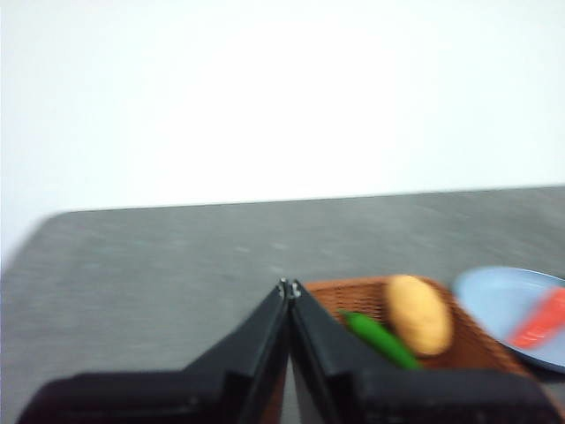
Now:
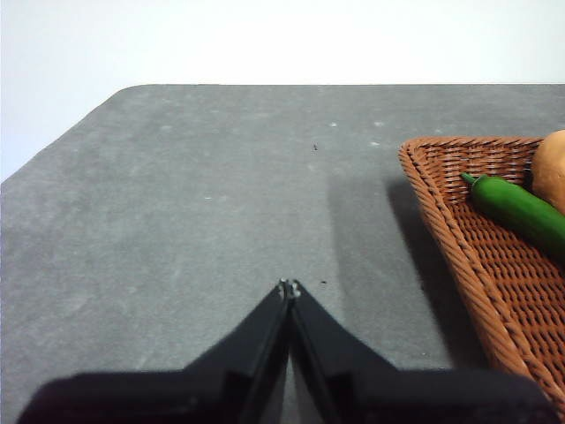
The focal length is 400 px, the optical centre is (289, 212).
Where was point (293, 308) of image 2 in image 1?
on the gripper
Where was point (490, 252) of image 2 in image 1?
hidden
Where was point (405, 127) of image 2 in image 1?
[300, 249]
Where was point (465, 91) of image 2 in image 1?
[348, 205]
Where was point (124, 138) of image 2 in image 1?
[47, 282]
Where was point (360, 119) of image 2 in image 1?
[264, 242]
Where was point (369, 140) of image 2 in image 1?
[271, 265]
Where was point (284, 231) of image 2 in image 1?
hidden
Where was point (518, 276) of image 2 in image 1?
hidden
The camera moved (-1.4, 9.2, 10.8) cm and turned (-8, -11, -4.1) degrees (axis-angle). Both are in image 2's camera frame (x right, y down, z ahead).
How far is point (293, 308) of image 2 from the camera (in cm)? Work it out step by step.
Match in image 1: it moves with the camera, so can't triangulate
Estimated depth ≈ 10.9 cm
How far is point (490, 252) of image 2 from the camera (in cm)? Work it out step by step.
Match in image 1: hidden, so can't triangulate
Estimated depth ≈ 31.1 cm
